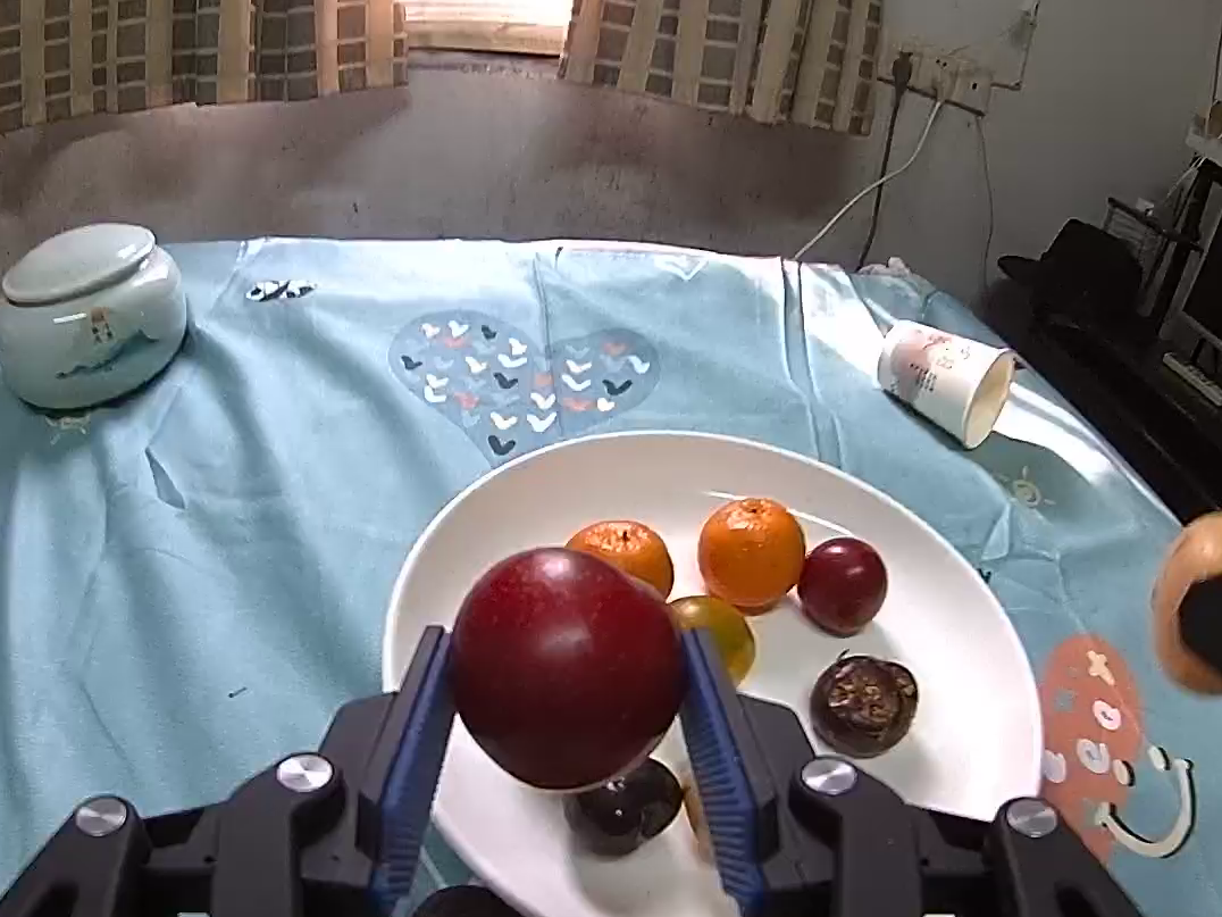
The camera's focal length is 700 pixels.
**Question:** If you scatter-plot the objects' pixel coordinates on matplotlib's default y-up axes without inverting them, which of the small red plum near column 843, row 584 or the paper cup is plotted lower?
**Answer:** the paper cup

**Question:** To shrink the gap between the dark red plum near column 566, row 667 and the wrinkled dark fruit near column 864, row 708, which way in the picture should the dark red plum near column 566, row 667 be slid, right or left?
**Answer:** right

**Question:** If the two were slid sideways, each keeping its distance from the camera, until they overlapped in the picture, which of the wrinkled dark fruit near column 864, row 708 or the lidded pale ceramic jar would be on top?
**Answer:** the wrinkled dark fruit

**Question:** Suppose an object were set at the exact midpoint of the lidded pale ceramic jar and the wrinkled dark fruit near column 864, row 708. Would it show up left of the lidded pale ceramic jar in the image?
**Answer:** no

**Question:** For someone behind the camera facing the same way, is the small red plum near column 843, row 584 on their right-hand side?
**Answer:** yes

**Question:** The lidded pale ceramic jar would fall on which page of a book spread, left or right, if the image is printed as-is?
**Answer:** left

